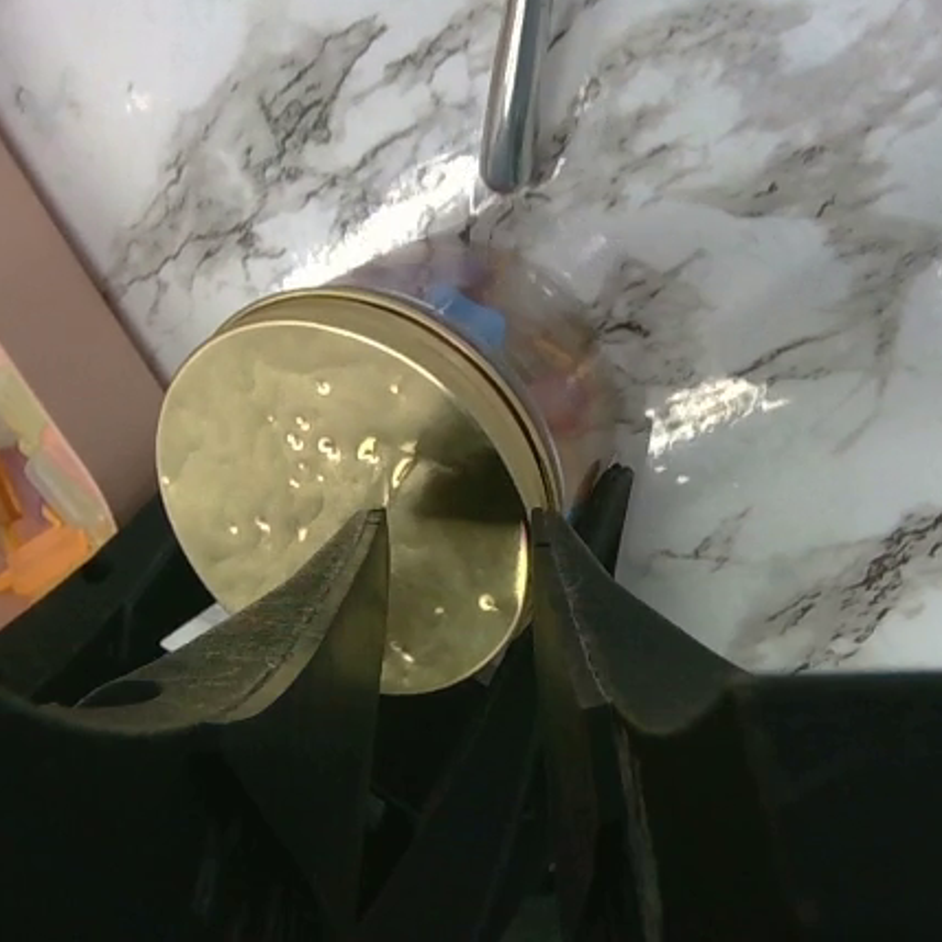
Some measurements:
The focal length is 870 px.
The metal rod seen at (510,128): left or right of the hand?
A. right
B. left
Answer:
A
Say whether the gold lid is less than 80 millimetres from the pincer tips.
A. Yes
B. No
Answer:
A
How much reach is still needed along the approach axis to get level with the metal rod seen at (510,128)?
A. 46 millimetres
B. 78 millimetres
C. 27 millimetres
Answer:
B
